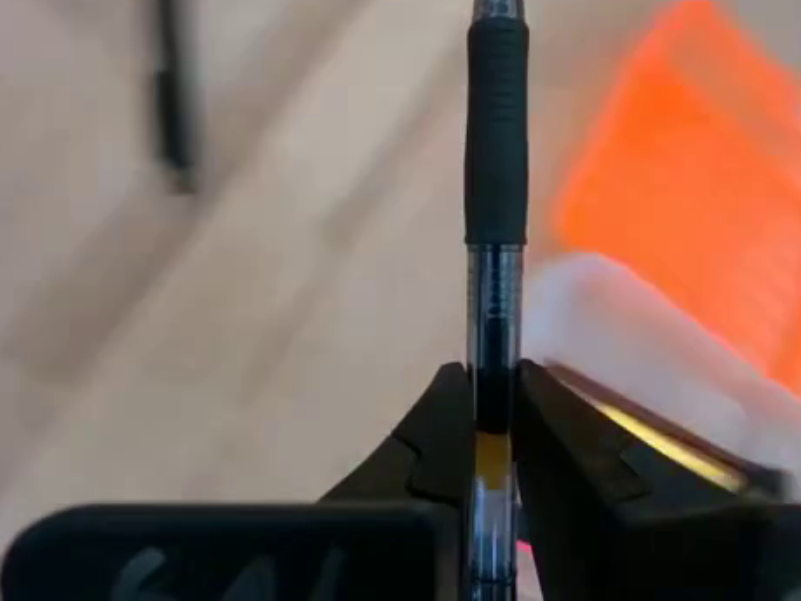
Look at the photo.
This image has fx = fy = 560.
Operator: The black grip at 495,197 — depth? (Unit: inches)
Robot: 3.4 inches
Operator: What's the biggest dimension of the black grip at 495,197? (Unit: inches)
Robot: 1.4 inches
